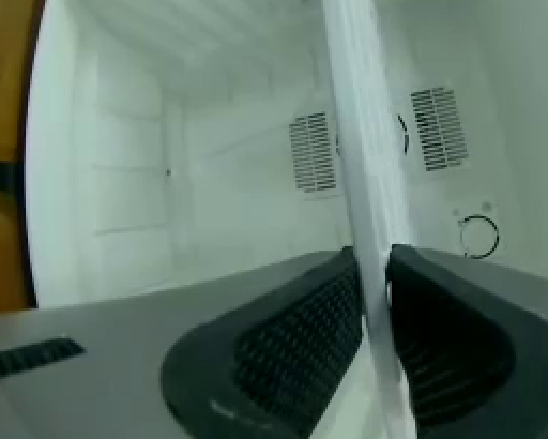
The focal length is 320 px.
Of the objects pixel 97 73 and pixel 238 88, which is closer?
pixel 97 73

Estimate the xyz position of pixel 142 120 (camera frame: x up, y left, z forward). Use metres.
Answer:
(0.106, 0.161, 0.383)

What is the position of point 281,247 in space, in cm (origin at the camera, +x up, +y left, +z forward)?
(-3.2, -0.8, 39.3)

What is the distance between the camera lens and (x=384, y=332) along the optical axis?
0.115m

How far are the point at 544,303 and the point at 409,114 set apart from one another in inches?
11.34

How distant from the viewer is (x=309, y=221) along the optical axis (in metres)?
0.376

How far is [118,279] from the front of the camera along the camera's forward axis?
35.7cm

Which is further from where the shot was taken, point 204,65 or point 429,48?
point 204,65

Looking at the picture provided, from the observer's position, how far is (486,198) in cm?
28.4

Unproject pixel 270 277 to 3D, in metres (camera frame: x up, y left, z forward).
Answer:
(-0.016, 0.001, 0.099)

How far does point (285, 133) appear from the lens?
1.237 ft

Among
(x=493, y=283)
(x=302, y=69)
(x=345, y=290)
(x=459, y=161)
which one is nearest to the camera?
(x=493, y=283)

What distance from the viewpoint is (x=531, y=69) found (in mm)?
156

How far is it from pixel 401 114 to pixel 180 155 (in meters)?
0.285

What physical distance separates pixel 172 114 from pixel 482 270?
0.419 meters

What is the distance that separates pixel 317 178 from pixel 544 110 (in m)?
0.246

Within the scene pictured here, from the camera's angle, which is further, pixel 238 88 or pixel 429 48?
pixel 238 88

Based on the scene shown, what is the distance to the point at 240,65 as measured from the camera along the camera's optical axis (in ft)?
1.287

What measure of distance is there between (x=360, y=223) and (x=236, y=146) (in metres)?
0.324

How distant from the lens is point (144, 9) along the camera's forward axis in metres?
0.293

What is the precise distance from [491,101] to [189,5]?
1.118 feet

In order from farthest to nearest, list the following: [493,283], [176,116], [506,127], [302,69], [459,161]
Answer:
1. [176,116]
2. [302,69]
3. [459,161]
4. [506,127]
5. [493,283]

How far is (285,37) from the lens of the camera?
14.16 inches
